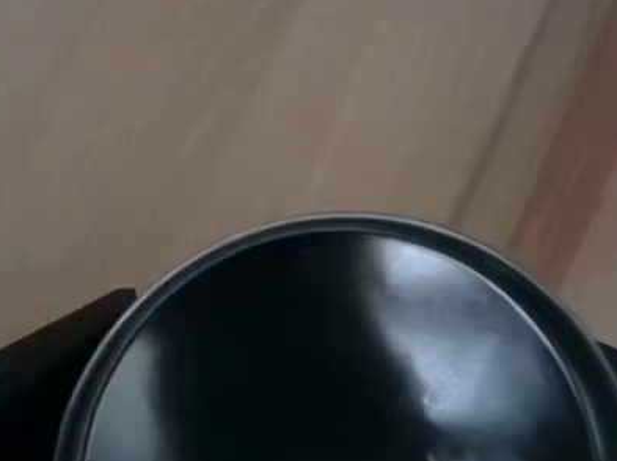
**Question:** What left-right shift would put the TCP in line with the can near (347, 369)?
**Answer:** 2 mm right

